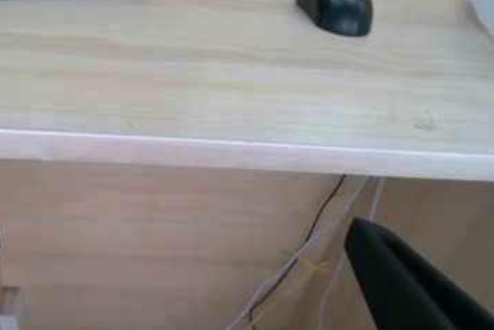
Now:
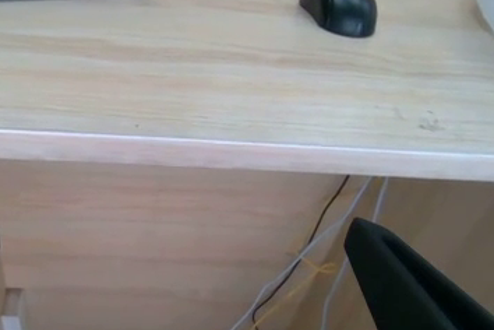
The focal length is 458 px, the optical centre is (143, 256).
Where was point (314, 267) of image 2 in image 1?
[311, 266]
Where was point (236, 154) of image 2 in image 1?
[231, 154]
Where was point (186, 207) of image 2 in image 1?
[183, 206]
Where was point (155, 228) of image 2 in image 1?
[152, 227]
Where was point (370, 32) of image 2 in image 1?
[366, 31]
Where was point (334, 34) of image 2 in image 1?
[330, 33]
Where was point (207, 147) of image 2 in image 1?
[202, 147]
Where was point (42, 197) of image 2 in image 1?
[39, 196]
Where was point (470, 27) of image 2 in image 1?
[466, 26]
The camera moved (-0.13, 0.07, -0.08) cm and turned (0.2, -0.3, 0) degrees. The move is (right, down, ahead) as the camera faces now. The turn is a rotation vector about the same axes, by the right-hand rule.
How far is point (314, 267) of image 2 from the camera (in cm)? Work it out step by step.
In image 1: (311, 266)
Lens distortion: small
Without the rotation = (311, 266) rotated by (-0.2, 0.3, 0) degrees = (314, 268)
Parallax in y = 268 - 267 = 1 px, too small to triangulate
Depth ≈ 104.7 cm
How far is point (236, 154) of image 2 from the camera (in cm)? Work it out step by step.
In image 1: (231, 154)
Lens distortion: small
Without the rotation = (231, 154) rotated by (-0.2, 0.3, 0) degrees = (233, 156)
Parallax in x = 233 - 236 = -3 px, too small to triangulate
Depth ≈ 26.1 cm
